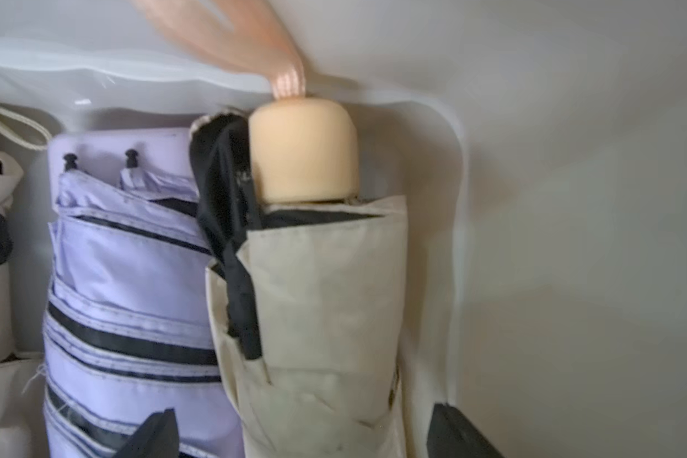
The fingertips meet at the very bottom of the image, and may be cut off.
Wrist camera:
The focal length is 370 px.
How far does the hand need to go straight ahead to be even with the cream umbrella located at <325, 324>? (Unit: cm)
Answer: Around 1.0 cm forward.
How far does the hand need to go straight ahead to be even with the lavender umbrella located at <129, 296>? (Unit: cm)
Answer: Around 2.5 cm forward.
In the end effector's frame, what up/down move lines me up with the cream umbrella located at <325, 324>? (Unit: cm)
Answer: The up/down move of the end effector in its own frame that lines it up with the cream umbrella located at <325, 324> is 2.4 cm up.
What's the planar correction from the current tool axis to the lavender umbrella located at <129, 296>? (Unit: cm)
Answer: Move the gripper 5.1 cm left and 2.0 cm up.
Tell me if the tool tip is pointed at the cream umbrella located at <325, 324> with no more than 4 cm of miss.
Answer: yep
